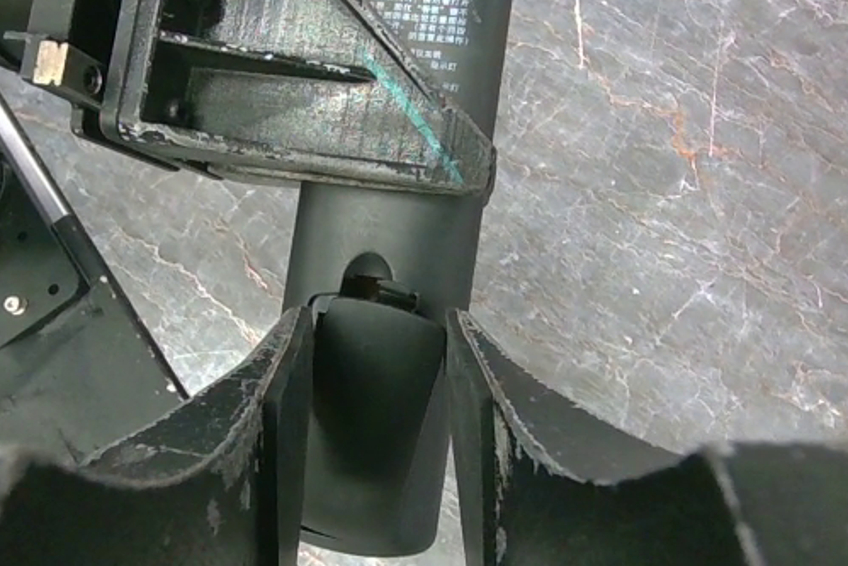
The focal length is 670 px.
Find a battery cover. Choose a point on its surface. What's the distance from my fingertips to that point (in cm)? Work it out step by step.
Where the fingertips would meet: pixel (377, 325), depth ≈ 14.9 cm
Battery cover: pixel (376, 430), depth ≈ 13.9 cm
Forward = object depth - fingertip depth = 13.9 - 14.9 = -1.0 cm
Right of the fingertips ≈ 0.0 cm
Down from the fingertips ≈ 2.1 cm
Distance = sqrt(forward^2 + right^2 + down^2) = sqrt((-1.0)^2 + 0.0^2 + 2.1^2) = 2.3 cm
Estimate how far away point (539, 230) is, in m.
0.36
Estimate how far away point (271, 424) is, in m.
0.09
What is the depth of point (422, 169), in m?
0.14
